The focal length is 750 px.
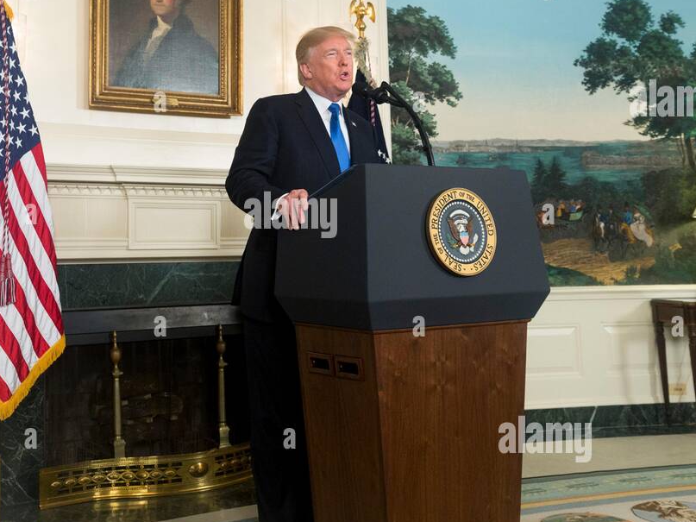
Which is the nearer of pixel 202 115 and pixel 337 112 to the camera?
pixel 337 112

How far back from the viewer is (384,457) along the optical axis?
194 cm

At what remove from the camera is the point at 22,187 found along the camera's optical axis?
11.1 feet

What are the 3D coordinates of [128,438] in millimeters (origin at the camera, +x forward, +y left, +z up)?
(4213, 1248, -1011)

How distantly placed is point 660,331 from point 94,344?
4.13 m

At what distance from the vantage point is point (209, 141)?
15.0ft

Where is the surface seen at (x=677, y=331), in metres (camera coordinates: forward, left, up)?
(5.85, -2.45, -0.53)

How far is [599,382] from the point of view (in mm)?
5881

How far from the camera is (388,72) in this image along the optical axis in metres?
5.50

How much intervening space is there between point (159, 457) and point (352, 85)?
8.04 feet

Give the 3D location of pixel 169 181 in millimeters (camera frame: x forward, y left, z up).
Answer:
(4186, 1009, 448)

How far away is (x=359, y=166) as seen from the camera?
6.39ft

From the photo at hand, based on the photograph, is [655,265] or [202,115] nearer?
[202,115]

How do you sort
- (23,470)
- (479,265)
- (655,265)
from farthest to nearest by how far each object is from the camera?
(655,265) > (23,470) > (479,265)

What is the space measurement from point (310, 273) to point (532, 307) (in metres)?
0.65

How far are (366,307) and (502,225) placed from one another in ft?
1.73

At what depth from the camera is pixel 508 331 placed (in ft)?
7.18

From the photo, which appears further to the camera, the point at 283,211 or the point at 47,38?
the point at 47,38

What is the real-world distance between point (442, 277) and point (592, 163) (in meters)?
4.37

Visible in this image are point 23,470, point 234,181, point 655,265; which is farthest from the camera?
point 655,265

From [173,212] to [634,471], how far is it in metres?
3.05

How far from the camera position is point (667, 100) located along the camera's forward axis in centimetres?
611

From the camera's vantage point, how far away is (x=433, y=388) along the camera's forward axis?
2.02 meters
